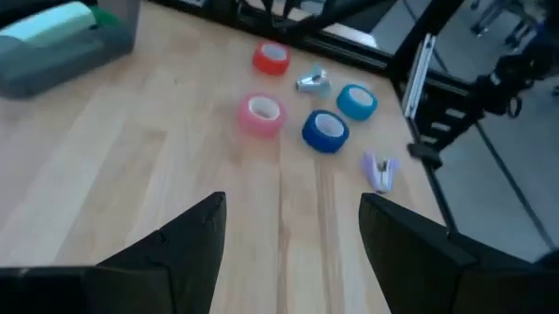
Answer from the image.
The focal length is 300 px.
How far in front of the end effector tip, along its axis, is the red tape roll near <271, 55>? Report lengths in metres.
0.411
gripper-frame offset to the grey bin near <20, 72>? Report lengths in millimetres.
253 to the left / 25 up / 210 forward
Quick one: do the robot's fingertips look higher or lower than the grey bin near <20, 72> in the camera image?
Lower
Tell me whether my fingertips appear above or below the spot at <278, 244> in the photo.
Above
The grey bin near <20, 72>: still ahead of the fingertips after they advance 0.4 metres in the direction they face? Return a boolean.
False
